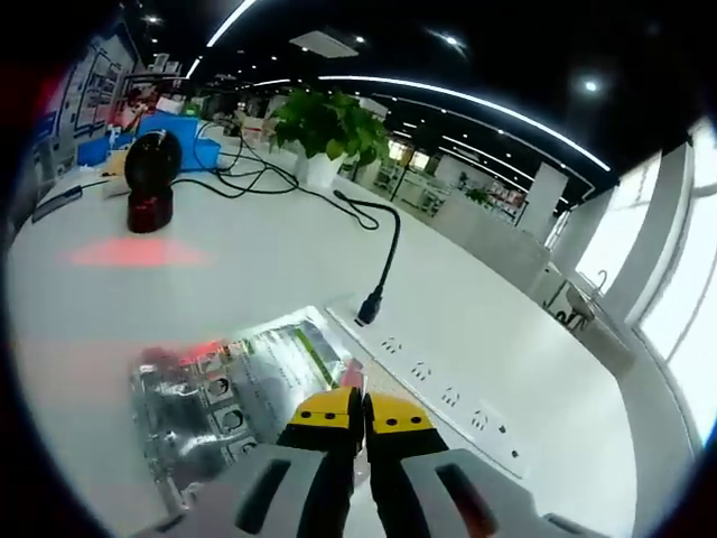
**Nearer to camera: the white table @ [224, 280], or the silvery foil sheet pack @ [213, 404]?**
The silvery foil sheet pack.

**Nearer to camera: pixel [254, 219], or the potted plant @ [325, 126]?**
Pixel [254, 219].

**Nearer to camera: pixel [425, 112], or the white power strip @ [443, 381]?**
The white power strip @ [443, 381].

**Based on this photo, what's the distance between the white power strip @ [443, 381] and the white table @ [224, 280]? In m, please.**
About 0.256 metres.

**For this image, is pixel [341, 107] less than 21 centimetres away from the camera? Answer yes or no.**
No.

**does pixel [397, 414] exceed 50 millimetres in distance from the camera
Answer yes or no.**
Yes.

